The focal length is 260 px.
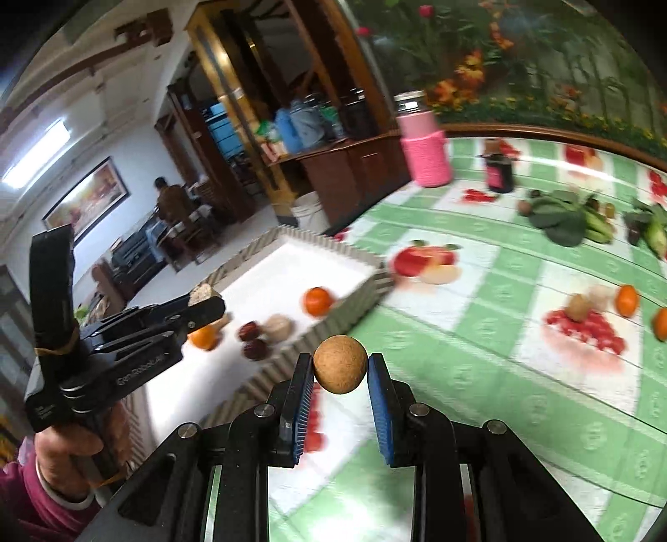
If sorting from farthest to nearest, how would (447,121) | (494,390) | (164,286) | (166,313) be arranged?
1. (164,286)
2. (447,121)
3. (166,313)
4. (494,390)

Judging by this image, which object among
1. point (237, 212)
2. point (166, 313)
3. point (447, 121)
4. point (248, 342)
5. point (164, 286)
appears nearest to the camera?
point (166, 313)

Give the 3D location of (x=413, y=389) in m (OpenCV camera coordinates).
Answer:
(0.060, 0.071, 0.182)

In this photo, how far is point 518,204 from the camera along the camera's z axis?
27.6 centimetres

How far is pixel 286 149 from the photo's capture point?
1603mm

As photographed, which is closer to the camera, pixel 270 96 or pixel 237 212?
pixel 270 96

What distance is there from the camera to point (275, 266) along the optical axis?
0.372 m

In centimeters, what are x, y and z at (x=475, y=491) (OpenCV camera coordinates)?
(4.1, 5.7, 5.0)

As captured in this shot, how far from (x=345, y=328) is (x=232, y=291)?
207mm

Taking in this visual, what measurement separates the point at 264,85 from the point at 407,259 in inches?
85.49

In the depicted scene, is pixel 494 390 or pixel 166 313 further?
pixel 166 313

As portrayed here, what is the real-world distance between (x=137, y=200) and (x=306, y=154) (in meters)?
4.048

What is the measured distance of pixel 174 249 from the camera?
3131mm

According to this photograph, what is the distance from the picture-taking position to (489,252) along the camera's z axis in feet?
0.842

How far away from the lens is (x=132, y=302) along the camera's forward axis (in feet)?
10.303

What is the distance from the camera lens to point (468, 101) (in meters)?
0.823

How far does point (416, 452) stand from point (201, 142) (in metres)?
3.902

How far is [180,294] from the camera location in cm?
244.9

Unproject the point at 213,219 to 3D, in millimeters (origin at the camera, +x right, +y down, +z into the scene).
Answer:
(-1666, -1056, 3119)

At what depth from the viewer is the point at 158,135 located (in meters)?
3.241

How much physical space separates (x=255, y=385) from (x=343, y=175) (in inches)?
57.70

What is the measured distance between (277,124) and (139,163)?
12.627ft

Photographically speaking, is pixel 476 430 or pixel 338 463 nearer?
pixel 476 430
